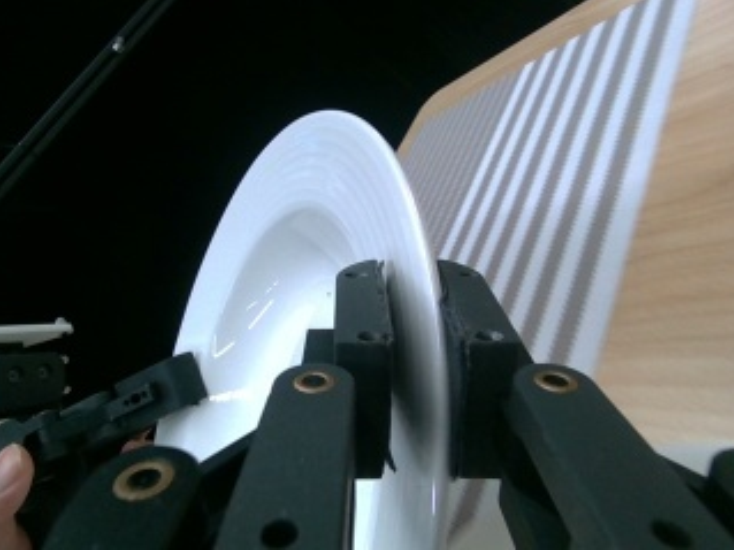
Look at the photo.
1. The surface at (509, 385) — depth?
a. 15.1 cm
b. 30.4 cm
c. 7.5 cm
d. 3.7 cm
c.
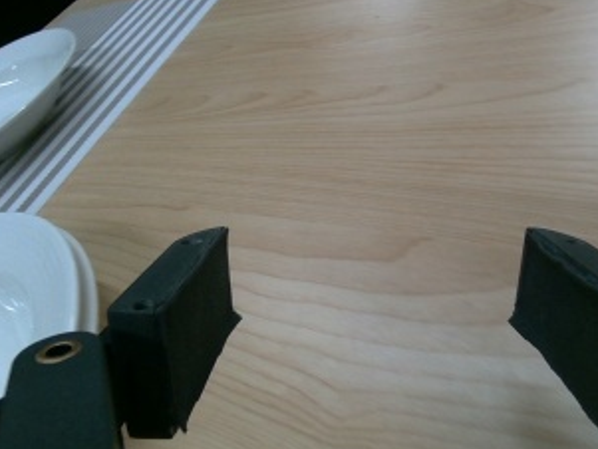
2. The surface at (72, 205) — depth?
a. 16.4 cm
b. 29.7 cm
b.
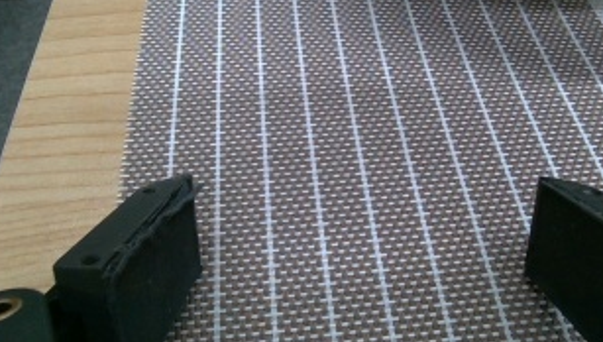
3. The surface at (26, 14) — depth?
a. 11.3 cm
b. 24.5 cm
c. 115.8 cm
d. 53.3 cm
c.
